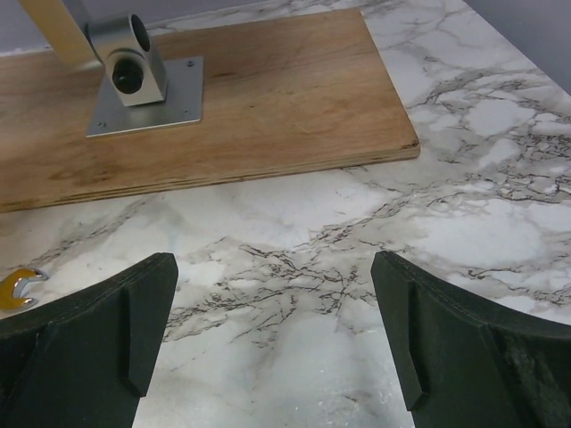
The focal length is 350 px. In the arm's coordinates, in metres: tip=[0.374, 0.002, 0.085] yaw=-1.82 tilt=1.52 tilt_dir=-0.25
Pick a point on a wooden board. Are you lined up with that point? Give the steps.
Wooden board: at (268, 107)
Spot straight below the gripper: (289, 323)
Error right in the picture ≈ -0.014 m
Error up in the picture ≈ 0.183 m
Picture right, in the arm's axes = (cos(yaw), sin(yaw)) = (cos(-1.82), sin(-1.82)) = (-0.247, -0.969)
Picture up, in the arm's axes = (-sin(yaw), cos(yaw)) = (0.969, -0.247)
Move = error right × picture right + error up × picture up = -0.014 × (-0.247, -0.969) + 0.183 × (0.969, -0.247) = (0.181, -0.032) m
New position = tip + move = (0.374, 0.002) + (0.181, -0.032) = (0.555, -0.030) m
Distance to move = √(0.181² + (-0.032)²) = 0.184 m
Lined up (within 0.02 m)? 0.184 ≥ 0.02, so no
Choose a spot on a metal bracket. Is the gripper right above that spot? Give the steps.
Metal bracket: at (135, 75)
Spot straight below the gripper: (289, 323)
Error right in the picture ≈ -0.114 m
Error up in the picture ≈ 0.180 m
Picture right, in the arm's axes = (cos(yaw), sin(yaw)) = (cos(-1.82), sin(-1.82)) = (-0.247, -0.969)
Picture up, in the arm's axes = (-sin(yaw), cos(yaw)) = (0.969, -0.247)
Move = error right × picture right + error up × picture up = -0.114 × (-0.247, -0.969) + 0.180 × (0.969, -0.247) = (0.203, 0.066) m
New position = tip + move = (0.374, 0.002) + (0.203, 0.066) = (0.577, 0.068) m
Distance to move = √(0.203² + 0.066²) = 0.213 m
Lined up (within 0.02 m)? 0.213 ≥ 0.02, so no
